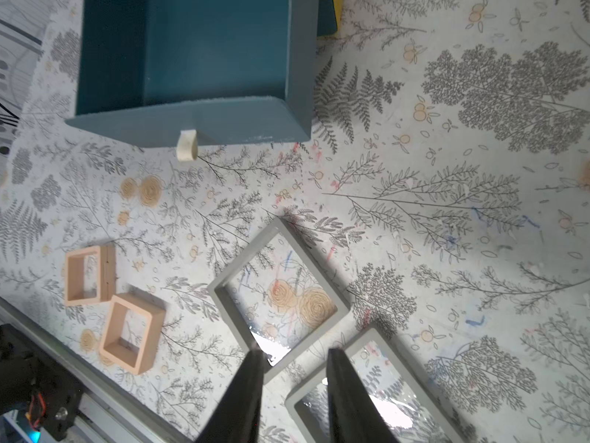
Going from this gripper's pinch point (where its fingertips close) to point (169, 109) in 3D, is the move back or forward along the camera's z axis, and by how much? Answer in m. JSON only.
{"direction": "forward", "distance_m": 0.063}

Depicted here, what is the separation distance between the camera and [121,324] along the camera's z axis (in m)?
0.323

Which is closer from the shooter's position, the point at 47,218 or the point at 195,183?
the point at 195,183

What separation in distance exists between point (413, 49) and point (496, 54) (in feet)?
0.230

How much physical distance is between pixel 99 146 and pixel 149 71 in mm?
197

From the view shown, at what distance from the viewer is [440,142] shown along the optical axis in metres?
0.228

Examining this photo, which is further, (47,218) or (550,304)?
(47,218)

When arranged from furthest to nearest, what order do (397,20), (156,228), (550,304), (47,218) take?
(47,218) → (156,228) → (397,20) → (550,304)

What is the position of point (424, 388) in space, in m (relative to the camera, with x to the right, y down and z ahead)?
(0.107, 0.128, 0.204)

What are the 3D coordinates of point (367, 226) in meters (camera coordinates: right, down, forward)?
(0.070, 0.005, 0.241)

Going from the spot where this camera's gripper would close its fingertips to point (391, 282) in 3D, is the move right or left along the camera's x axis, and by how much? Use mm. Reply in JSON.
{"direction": "right", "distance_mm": 89}

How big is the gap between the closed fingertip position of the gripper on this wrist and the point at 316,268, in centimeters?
14.2

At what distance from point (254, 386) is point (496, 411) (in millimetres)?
232

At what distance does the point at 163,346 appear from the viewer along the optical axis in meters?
0.302

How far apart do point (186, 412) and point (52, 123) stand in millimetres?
475

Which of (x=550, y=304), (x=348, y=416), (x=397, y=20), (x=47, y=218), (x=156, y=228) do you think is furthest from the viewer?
(x=47, y=218)

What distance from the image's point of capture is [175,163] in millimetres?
324

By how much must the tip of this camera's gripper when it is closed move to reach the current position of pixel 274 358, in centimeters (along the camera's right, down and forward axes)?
(-2.2, 8.3, 16.3)

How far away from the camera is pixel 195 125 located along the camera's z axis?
0.181 m

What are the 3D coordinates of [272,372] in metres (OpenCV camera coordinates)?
(-0.022, 0.137, 0.241)

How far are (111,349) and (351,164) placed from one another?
35.9cm

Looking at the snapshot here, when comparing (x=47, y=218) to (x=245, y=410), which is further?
(x=47, y=218)

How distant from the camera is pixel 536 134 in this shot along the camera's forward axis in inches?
8.11

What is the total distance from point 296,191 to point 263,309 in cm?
12.3

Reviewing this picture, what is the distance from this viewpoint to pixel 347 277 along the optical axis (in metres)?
0.242

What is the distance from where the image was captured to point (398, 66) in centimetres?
24.6

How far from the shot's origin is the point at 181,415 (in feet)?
0.934
